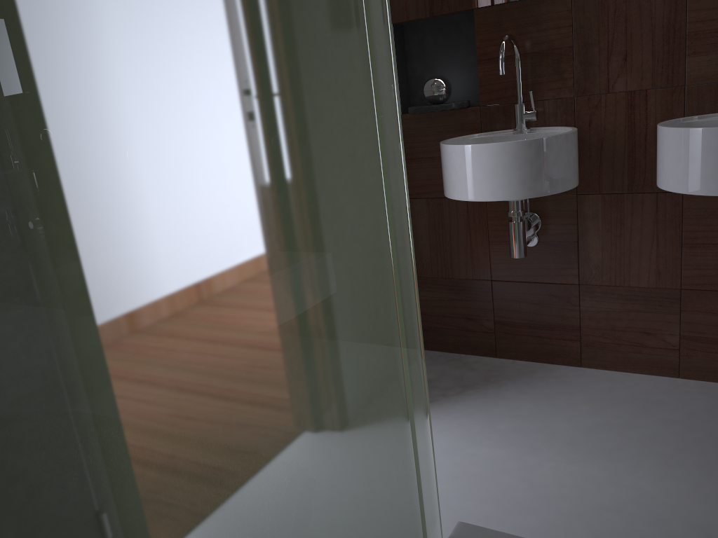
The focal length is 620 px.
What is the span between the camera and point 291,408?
550 millimetres

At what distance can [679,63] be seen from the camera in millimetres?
1825

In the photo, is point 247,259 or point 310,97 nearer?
point 247,259

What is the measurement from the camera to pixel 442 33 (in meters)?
2.27

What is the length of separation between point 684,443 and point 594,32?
4.08 ft

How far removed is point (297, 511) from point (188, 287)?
249mm

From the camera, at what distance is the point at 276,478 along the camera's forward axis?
1.76 ft

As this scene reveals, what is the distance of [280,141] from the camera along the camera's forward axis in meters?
0.52

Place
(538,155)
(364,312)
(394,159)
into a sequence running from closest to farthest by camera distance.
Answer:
(364,312), (394,159), (538,155)

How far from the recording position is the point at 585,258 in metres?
2.13

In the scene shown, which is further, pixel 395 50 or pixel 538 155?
pixel 395 50

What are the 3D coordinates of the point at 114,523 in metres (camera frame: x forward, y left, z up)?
(0.39, 0.15, -0.16)

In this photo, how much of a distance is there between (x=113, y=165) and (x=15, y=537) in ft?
0.71

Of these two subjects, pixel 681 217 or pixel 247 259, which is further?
pixel 681 217

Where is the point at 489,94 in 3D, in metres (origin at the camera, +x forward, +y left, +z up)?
(2.13, -0.45, 0.60)

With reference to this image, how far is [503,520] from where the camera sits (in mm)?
1530

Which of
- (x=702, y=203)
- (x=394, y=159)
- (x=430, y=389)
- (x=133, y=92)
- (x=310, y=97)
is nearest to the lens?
(x=133, y=92)

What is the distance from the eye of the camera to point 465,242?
233 cm

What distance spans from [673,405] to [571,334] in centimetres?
41

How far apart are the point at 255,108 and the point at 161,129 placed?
10 cm

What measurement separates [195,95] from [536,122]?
1823mm

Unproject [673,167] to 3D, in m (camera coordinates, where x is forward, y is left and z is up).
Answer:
(1.61, -0.81, 0.26)

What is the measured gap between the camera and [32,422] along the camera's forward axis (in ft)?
1.13
